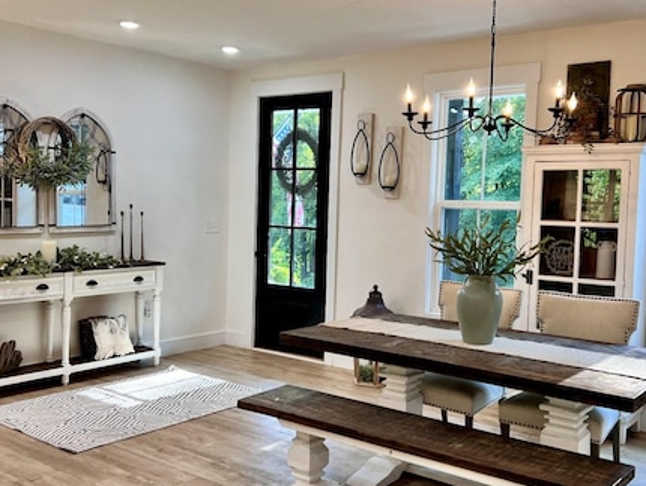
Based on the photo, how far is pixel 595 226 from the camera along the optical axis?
4.15 metres

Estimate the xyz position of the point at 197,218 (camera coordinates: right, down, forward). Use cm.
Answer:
(-115, -22, 627)

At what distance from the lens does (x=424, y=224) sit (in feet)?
17.3

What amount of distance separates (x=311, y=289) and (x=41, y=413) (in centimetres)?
246

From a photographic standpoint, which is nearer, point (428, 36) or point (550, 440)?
point (550, 440)

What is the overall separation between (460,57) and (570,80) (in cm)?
87

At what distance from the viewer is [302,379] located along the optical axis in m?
5.32

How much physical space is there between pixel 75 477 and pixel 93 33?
10.7 ft

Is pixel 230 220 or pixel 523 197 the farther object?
pixel 230 220

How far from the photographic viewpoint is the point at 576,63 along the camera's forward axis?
4480mm

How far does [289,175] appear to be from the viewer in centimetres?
619

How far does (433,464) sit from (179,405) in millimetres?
2397

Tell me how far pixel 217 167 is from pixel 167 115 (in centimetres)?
72

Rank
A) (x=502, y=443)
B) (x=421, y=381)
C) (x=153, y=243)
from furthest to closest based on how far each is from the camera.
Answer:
(x=153, y=243)
(x=421, y=381)
(x=502, y=443)

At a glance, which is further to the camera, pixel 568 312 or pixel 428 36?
pixel 428 36

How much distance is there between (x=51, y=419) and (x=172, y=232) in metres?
2.19

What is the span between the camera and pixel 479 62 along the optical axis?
4.92 metres

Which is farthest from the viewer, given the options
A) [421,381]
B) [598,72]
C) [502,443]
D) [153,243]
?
[153,243]

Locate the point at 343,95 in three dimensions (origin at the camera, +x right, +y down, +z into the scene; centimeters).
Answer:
(17, -123, 569)

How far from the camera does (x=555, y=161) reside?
4.27 m

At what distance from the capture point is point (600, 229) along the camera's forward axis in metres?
4.15

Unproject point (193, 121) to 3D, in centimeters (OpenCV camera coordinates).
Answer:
(-117, -110, 616)

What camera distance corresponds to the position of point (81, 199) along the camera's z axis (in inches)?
210
